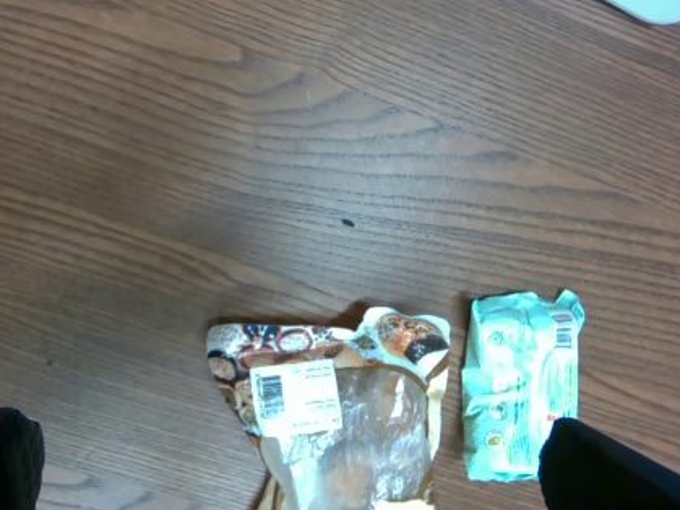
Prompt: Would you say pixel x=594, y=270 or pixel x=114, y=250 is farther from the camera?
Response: Pixel x=594, y=270 is more distant.

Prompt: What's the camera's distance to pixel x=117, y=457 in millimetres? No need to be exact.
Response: About 326 millimetres.

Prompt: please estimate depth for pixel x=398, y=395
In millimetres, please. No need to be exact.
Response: 323 millimetres or so.

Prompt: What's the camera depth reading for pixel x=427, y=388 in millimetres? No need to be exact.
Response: The depth is 335 millimetres.

